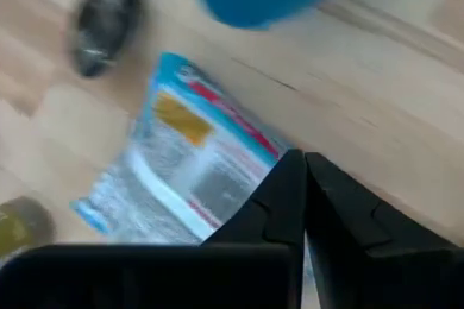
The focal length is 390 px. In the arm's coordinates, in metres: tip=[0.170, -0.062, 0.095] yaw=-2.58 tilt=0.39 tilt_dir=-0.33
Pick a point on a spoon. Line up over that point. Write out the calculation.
Spoon: pixel (111, 5)
Where the gripper would land: (337, 124)
Gap right in the image ≈ -0.126 m
Gap up in the image ≈ 0.067 m
Image right, in the arm's axes = (cos(yaw), sin(yaw)) = (cos(-2.58), sin(-2.58)) = (-0.846, -0.533)
Image up, in the arm's axes = (-sin(yaw), cos(yaw)) = (0.533, -0.846)
Move = gap right × image right + gap up × image up = -0.126 × (-0.846, -0.533) + 0.067 × (0.533, -0.846) = (0.142, 0.010) m
Goal = tip + move = (0.170, -0.062) + (0.142, 0.010) = (0.312, -0.052) m
Length of the move = √(0.142² + 0.010²) = 0.142 m
Already lined up (within 0.02 m)? 0.142 ≥ 0.02, so no
